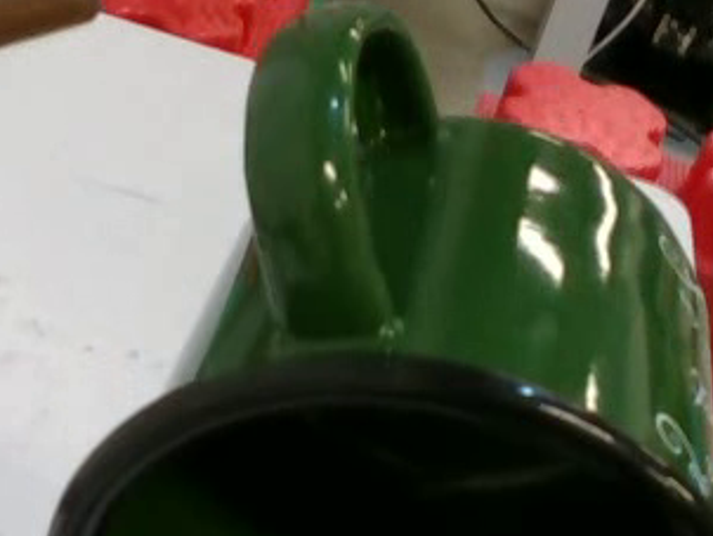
[request] camera to the surface at (24,114) distance pls
(in centimetres) Number only.
[reply] 75.6
[request] Which is at less depth: the surface at (707,123) or the surface at (223,192)?
[reply] surface at (223,192)
[request] What's the camera depth reading for the surface at (232,154) in centimetres? Number only.
[reply] 77.4
[request] the depth at the surface at (121,100) in centimetres? Number only.
[reply] 79.2
[request] Ranking the surface at (539,12) and the surface at (46,433) by distance from the camera, which comes out farther?
[reply] surface at (539,12)
[request] How far apart, point to point, are the surface at (539,12) and the surface at (223,192) in centimetres? Number only.
[reply] 172.7
